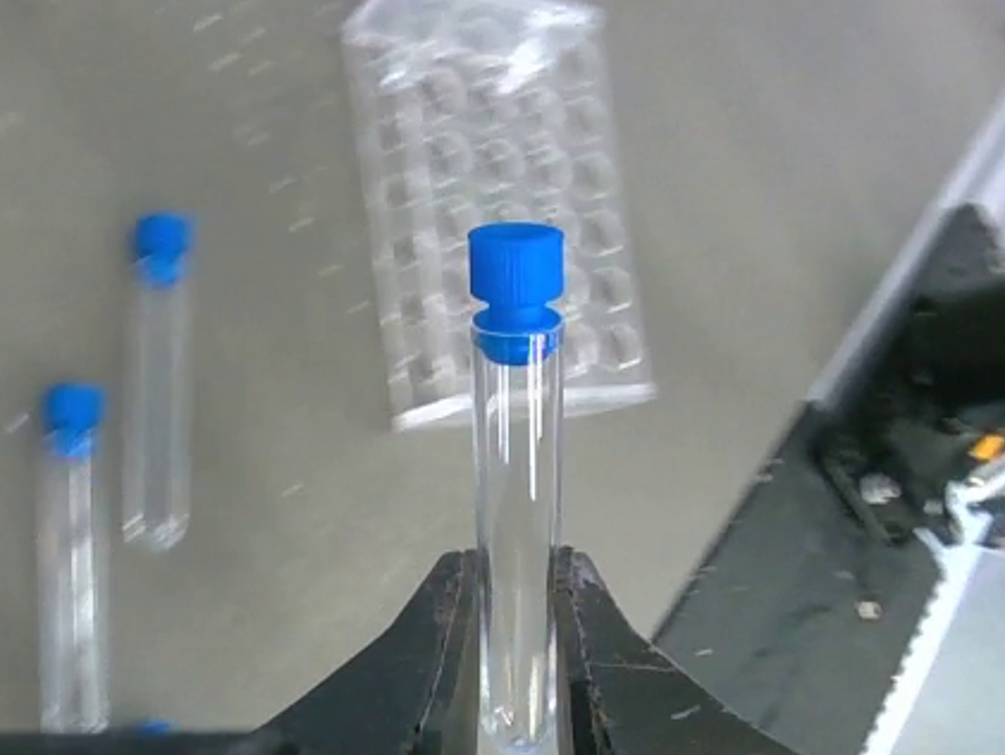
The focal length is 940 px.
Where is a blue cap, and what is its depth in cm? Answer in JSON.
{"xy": [516, 259], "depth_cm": 11.8}
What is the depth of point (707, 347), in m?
0.371
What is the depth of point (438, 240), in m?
0.302
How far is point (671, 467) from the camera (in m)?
0.352
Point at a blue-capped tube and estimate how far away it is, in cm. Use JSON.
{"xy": [72, 538], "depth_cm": 23.3}
